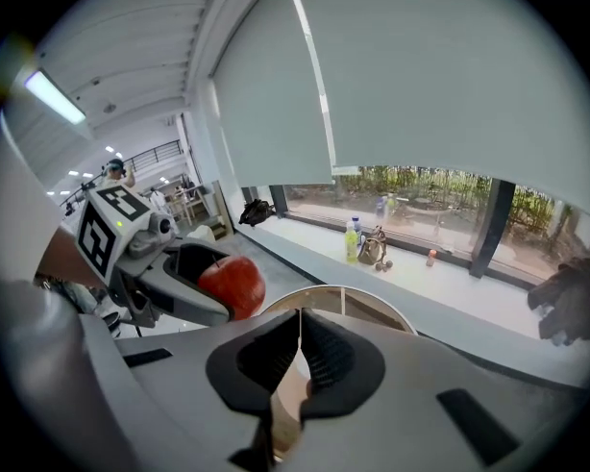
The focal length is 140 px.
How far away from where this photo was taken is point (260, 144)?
1.386 m

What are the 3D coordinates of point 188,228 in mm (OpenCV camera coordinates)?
(-2703, -198, 3225)

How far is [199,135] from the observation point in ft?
7.427

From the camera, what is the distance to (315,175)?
41.72 inches

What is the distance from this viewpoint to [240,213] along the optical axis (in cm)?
258.3

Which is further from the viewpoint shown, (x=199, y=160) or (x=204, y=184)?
(x=204, y=184)

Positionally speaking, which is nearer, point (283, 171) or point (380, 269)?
point (380, 269)

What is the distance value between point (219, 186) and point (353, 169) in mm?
2585

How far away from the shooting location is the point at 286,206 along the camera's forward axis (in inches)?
73.25

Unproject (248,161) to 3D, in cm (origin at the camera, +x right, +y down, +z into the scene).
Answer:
(-61.5, -97.2, 174.1)

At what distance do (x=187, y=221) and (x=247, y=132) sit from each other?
3.683 metres

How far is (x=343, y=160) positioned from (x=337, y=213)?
1.946ft

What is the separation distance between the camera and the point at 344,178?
3.687 feet

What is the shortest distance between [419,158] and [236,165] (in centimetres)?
229.7

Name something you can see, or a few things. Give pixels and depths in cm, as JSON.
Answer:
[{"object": "apple", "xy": [231, 285], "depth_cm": 13.4}]

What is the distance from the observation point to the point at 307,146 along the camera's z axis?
0.978m

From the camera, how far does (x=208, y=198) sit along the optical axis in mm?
3322

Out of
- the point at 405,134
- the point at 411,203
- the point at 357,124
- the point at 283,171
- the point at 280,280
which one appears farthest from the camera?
the point at 280,280
